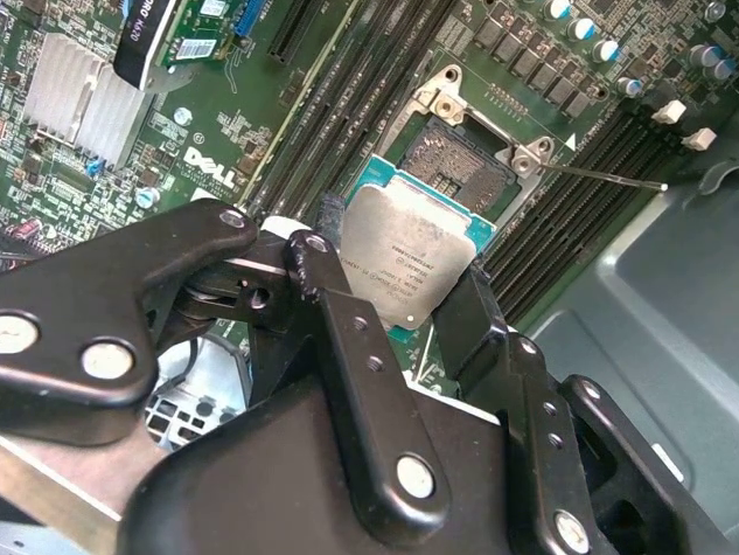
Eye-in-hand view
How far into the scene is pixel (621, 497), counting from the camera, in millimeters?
95 millimeters
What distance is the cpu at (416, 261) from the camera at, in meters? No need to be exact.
0.15 meters
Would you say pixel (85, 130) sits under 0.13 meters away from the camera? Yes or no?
No
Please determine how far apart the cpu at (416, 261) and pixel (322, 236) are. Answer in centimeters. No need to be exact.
4 centimeters
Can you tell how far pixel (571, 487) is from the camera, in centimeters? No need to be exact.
8 centimeters
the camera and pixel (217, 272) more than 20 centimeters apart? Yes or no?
No
